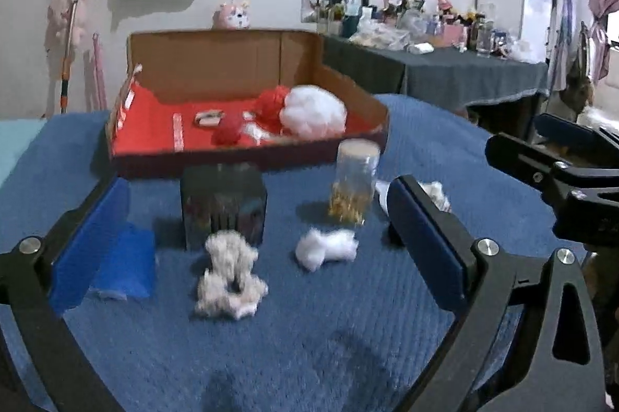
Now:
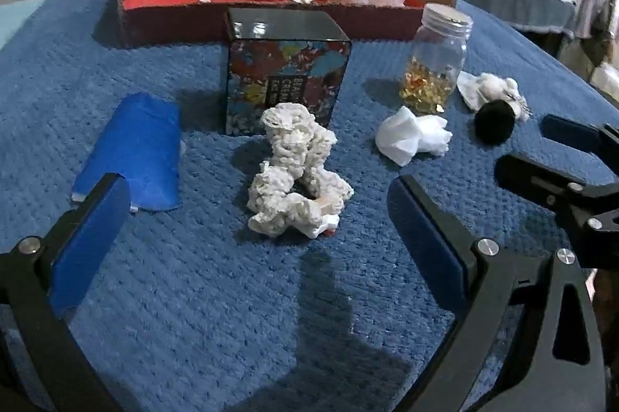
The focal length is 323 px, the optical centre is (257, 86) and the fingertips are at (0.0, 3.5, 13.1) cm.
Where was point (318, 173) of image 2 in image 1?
[244, 277]
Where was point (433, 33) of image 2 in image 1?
[345, 169]
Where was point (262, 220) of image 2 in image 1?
[201, 307]
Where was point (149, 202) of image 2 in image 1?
[134, 293]
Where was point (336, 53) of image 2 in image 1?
[256, 199]
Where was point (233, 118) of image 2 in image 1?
[191, 240]
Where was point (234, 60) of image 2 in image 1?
[186, 205]
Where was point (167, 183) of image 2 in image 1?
[146, 282]
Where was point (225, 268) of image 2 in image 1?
[181, 334]
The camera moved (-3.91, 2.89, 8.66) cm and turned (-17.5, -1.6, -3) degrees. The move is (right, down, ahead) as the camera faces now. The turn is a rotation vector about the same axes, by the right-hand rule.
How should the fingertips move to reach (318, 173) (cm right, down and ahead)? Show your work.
Same point in image 1: (244, 277)
Lens distortion: too large to triangulate
Depth ≈ 15.6 cm
Right of the camera ≈ 3.1 cm
Down from the camera ≈ 4.3 cm
Offset = (right, down, depth) - fingertips = (3.1, 4.3, 15.6) - (0.0, 3.5, 13.1) = (3.1, 0.8, 2.5) cm
If I closed now, would that point be between the fingertips? no
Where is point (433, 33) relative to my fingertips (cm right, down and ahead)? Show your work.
Same point in image 1: (345, 169)
Lens distortion: too large to triangulate
Depth ≈ 20.3 cm
Right of the camera ≈ 12.6 cm
Down from the camera ≈ -3.8 cm
Offset = (right, down, depth) - fingertips = (12.6, -3.8, 20.3) - (0.0, 3.5, 13.1) = (12.6, -7.3, 7.2) cm
If I closed now, would that point be between the fingertips? no
